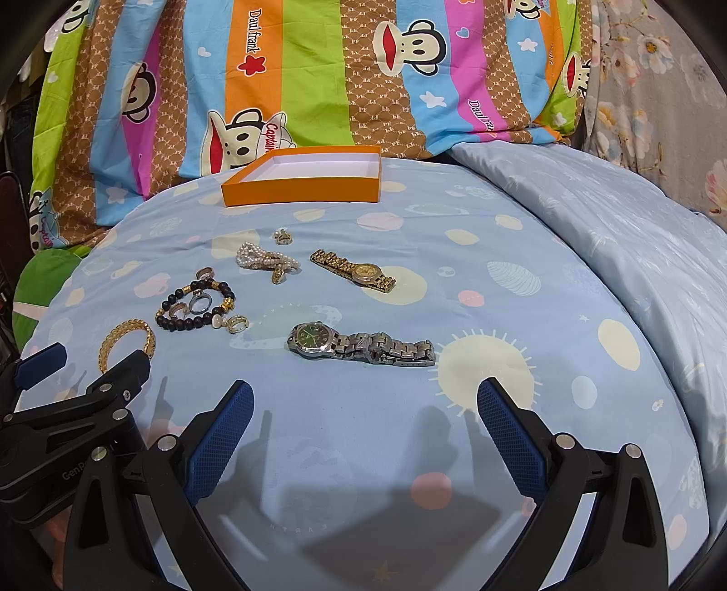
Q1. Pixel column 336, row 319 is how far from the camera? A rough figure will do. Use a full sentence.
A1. From the lens, pixel column 336, row 319 is about 182 millimeters away.

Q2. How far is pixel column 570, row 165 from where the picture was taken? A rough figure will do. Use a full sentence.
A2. The camera depth at pixel column 570, row 165 is 483 millimeters.

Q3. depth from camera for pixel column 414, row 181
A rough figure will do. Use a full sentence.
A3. The estimated depth of pixel column 414, row 181 from the camera is 385 millimeters.

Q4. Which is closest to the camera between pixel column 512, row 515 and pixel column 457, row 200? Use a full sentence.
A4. Comparing pixel column 512, row 515 and pixel column 457, row 200, the smaller distance from the camera belongs to pixel column 512, row 515.

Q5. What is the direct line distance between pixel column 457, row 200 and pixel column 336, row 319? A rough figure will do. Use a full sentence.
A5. The real-world distance between pixel column 457, row 200 and pixel column 336, row 319 is approximately 254 millimeters.

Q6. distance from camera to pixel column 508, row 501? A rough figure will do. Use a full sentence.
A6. The camera depth at pixel column 508, row 501 is 97 millimeters.

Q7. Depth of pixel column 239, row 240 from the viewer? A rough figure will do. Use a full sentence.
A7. The range from the camera to pixel column 239, row 240 is 253 millimeters.

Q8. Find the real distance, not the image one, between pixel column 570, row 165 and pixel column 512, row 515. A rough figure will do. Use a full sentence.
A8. Measured in 3D, the distance from pixel column 570, row 165 to pixel column 512, row 515 is 725 millimeters.

